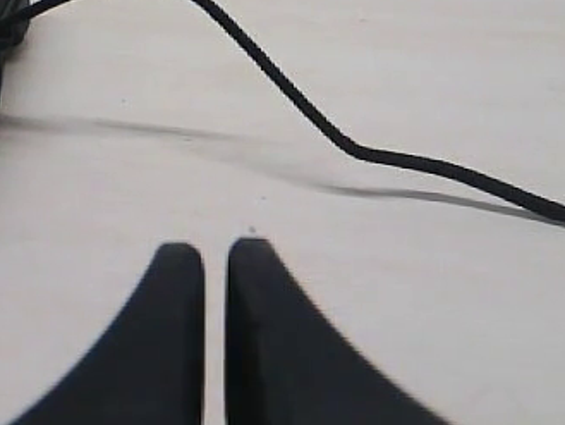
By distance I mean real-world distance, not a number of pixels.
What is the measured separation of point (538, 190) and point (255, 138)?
0.14 metres

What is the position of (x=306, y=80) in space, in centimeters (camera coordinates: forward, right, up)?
(49.3, 1.4, 7.7)

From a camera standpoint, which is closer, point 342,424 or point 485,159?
point 342,424

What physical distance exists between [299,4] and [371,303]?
0.27 metres

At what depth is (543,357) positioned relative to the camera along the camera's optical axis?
356 mm

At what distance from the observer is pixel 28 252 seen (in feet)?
1.22

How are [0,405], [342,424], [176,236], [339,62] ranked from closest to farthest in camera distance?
[342,424] < [0,405] < [176,236] < [339,62]

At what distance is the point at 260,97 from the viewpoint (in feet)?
1.56

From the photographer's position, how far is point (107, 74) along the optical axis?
48.2cm

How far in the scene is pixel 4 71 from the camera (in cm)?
47.5

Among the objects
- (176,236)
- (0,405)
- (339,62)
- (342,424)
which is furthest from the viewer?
(339,62)

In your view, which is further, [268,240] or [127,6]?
[127,6]

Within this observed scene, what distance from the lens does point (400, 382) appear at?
1.112 ft

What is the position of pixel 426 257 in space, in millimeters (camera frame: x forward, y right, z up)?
(390, 63, -19)

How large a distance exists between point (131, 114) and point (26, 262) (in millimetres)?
119

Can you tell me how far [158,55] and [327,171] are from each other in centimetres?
14.1

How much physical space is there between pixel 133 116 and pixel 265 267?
0.36 metres

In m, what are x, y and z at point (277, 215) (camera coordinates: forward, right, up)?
(0.402, -0.002, -0.002)

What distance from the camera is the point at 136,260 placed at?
373mm

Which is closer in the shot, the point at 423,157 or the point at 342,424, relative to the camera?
the point at 342,424

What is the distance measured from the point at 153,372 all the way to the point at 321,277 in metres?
0.29

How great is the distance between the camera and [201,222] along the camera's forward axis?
0.40m

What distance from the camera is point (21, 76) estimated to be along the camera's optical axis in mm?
474
